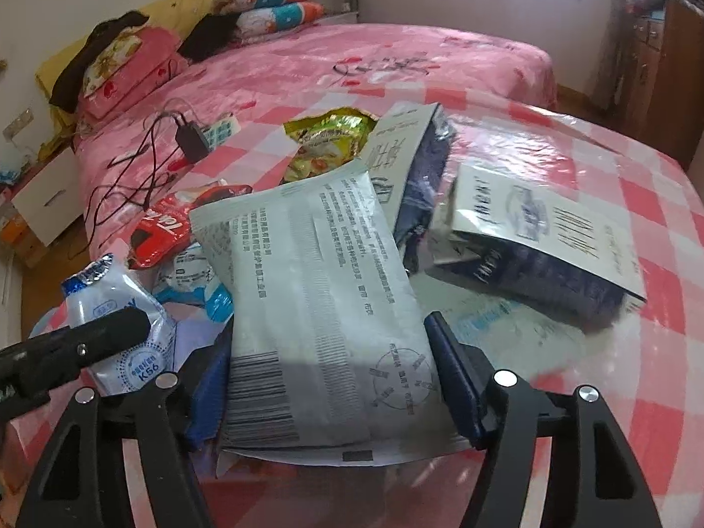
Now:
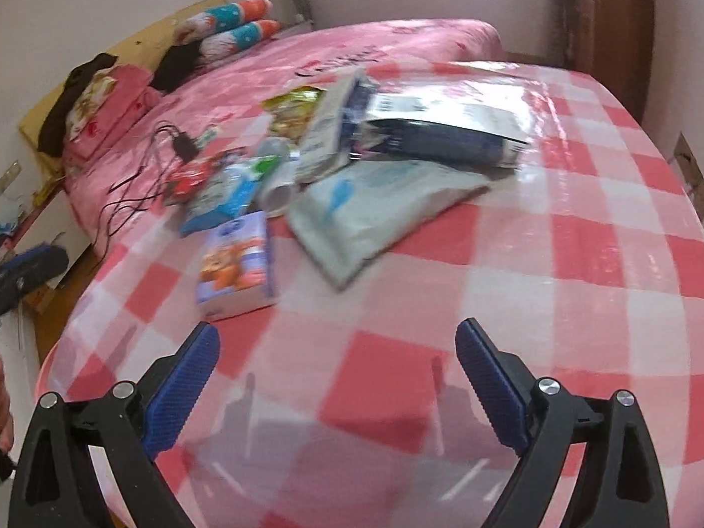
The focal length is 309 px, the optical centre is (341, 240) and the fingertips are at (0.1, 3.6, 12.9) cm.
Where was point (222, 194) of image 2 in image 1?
[202, 277]
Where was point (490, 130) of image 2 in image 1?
[613, 277]
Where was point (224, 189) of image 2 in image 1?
[204, 272]
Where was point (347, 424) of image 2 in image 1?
out of view
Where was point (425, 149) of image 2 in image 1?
[524, 289]
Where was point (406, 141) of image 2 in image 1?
[502, 272]
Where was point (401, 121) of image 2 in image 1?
[509, 245]
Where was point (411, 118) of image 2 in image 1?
[524, 242]
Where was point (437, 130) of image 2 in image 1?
[555, 270]
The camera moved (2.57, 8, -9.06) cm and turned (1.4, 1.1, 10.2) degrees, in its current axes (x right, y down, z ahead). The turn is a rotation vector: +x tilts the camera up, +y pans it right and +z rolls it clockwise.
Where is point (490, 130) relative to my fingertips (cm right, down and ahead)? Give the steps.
Same point in image 1: (613, 277)
Lens distortion: too large to triangulate
Estimated depth ≈ 20.6 cm
Right of the camera ≈ 11.5 cm
Down from the camera ≈ -8.4 cm
From the fingertips = (right, down, depth) − fingertips = (11.5, -8.4, 20.6) − (0.1, 3.6, 12.9) = (11.4, -12.0, 7.7) cm
Between the fingers? no
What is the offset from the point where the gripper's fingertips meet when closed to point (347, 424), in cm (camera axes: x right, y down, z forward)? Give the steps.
Same point in image 1: out of view, so can't triangulate
Estimated depth ≈ 13.5 cm
Right of the camera ≈ 0.3 cm
Down from the camera ≈ 9.3 cm
From the fingertips = (right, down, depth) − fingertips = (0.3, 9.3, 13.5) − (0.1, 3.6, 12.9) = (0.2, 5.7, 0.6) cm
Between the fingers? no
